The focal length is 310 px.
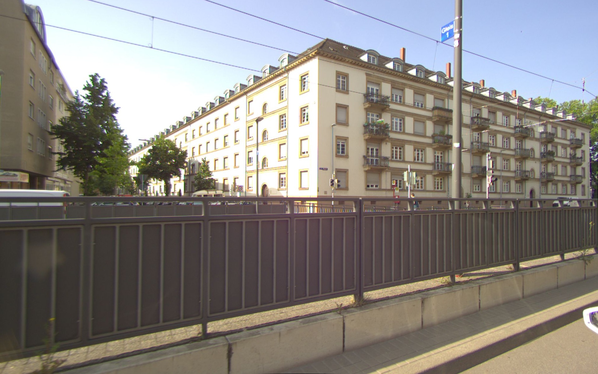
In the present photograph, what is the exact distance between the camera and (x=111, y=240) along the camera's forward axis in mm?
9376

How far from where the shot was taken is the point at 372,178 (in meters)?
33.3

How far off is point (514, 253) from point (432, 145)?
3636cm

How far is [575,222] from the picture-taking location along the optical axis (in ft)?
17.6

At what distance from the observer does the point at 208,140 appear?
50.9 m

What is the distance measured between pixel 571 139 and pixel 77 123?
7554cm

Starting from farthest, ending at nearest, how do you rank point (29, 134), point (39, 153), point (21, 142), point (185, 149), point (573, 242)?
point (185, 149)
point (39, 153)
point (29, 134)
point (21, 142)
point (573, 242)

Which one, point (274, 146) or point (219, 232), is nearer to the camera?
point (219, 232)

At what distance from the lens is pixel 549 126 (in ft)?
175

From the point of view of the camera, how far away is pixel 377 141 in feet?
110

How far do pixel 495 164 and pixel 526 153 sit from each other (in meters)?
7.35

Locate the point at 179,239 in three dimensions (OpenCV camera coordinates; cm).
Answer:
(-400, 158, 1012)

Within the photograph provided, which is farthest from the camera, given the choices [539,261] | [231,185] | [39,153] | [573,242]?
[231,185]

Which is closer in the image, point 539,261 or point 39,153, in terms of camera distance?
point 539,261

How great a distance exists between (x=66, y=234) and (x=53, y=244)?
1.27ft

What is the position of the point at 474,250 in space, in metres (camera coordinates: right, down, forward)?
(2.17, 0.74, 3.84)

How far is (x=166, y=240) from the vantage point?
9.84 meters

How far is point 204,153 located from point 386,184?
3234 cm

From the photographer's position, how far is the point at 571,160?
182 feet

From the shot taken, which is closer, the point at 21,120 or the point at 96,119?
the point at 21,120

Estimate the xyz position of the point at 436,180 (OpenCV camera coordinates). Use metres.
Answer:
(17.04, -1.08, 38.65)

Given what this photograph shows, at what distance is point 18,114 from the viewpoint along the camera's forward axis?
25.0 m

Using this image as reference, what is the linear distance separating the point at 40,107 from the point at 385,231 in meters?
39.5
